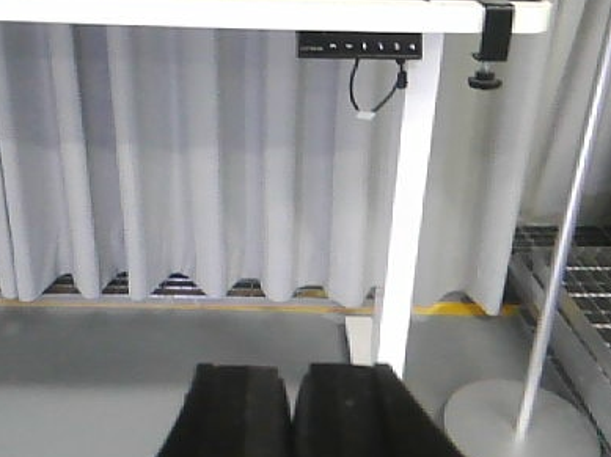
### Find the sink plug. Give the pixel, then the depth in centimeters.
I don't see the sink plug anywhere in the frame.

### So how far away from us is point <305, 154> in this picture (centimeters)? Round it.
Roughly 167 cm

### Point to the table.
<107, 0>

